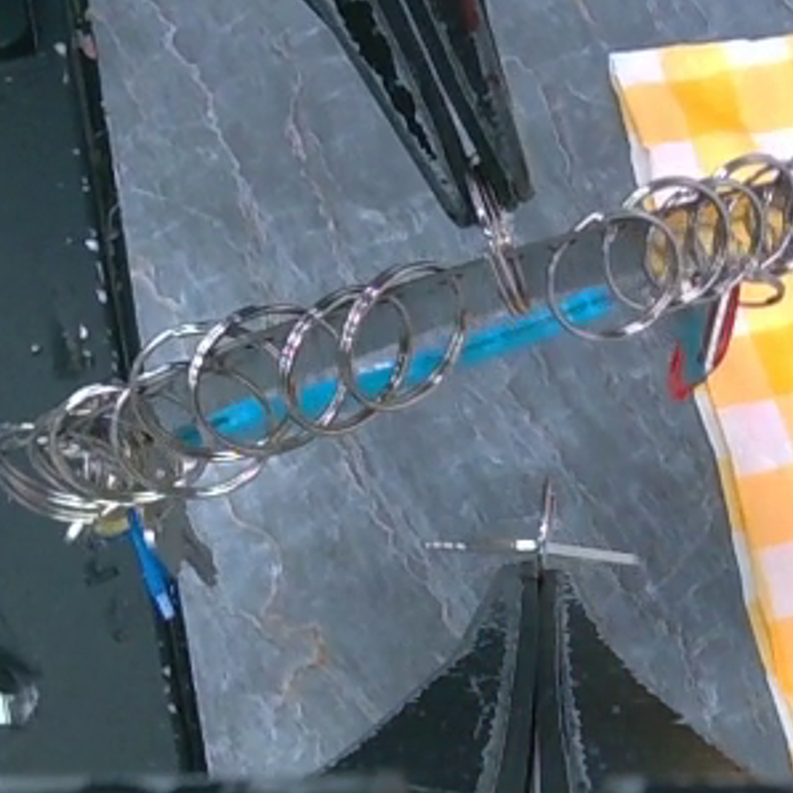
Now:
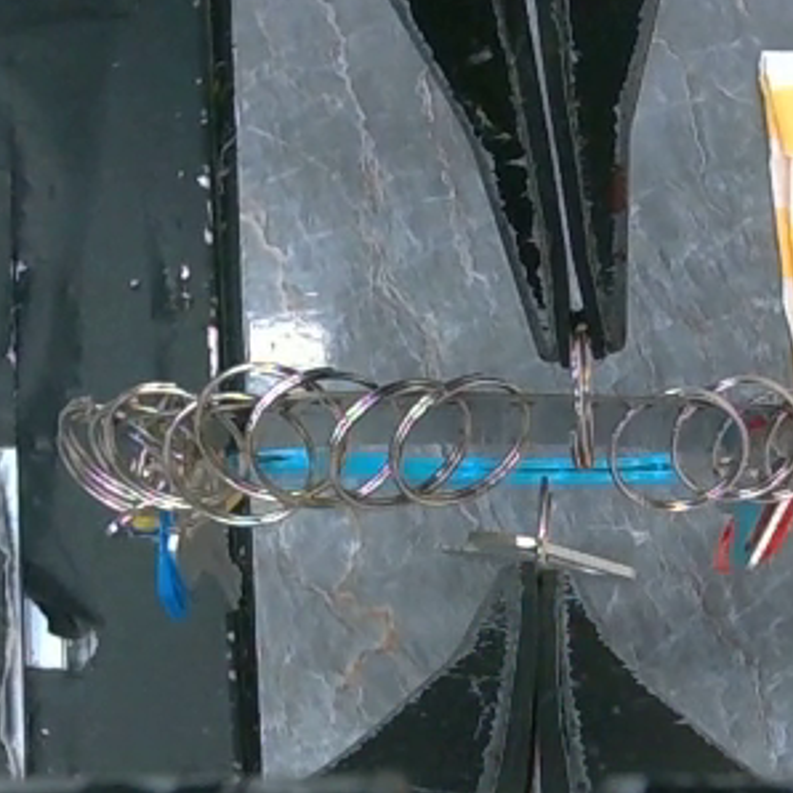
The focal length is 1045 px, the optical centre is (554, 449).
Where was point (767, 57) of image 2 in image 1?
[615, 58]
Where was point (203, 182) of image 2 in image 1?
[91, 245]
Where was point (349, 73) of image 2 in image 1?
[220, 125]
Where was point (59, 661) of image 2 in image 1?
[2, 716]
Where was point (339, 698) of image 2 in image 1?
[278, 716]
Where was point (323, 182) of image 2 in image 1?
[206, 230]
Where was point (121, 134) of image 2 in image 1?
[7, 210]
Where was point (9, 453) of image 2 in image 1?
out of view
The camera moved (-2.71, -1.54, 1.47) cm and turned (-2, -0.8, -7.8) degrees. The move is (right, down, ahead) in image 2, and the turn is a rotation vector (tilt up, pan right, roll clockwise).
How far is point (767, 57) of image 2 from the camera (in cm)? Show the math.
In image 1: (615, 58)
Lens distortion: small
Corrected for the turn = (615, 58) rotated by (2, 0.8, 7.8) degrees = (686, 29)
Parallax in x = 686 − 767 = -81 px
Pixels from centre = 686 − 554 = 132 px
Depth = (focal length × move right − pixels from centre × move ahead) ÷ parallax = (1045 × (-2.71) − 132 × 1.47) ÷ (-81) = (-2831.95 − 194.04) ÷ (-81) = -3025.99 ÷ (-81) = 37.4 cm
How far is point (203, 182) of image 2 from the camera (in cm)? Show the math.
In image 1: (91, 245)
Lens distortion: small
Corrected for the turn = (91, 245) rotated by (2, 0.8, 7.8) degrees = (139, 148)
Parallax in x = 139 − 203 = -64 px
Pixels from centre = 139 − 554 = -415 px
Depth = (focal length × move right − pixels from centre × move ahead) ÷ parallax = (1045 × (-2.71) − (-415) × 1.47) ÷ (-64) = (-2831.95 − (-610.05)) ÷ (-64) = -2221.9 ÷ (-64) = 34.7 cm
